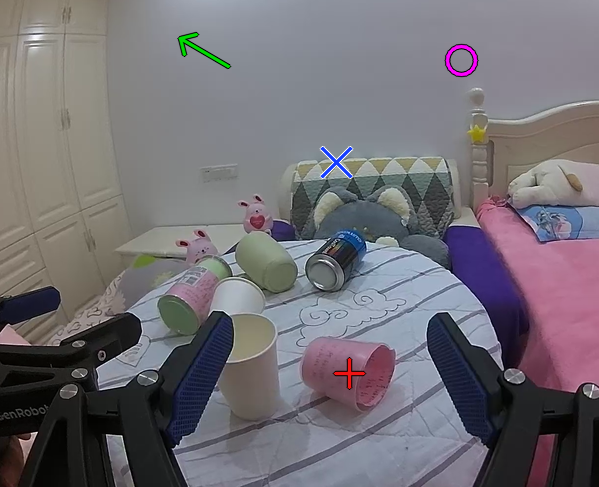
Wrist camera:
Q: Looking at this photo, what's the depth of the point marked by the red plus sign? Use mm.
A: 231 millimetres.
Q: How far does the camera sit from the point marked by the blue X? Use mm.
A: 1281 millimetres.
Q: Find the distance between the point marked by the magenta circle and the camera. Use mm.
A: 965 millimetres.
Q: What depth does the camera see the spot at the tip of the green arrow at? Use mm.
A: 1334 millimetres.
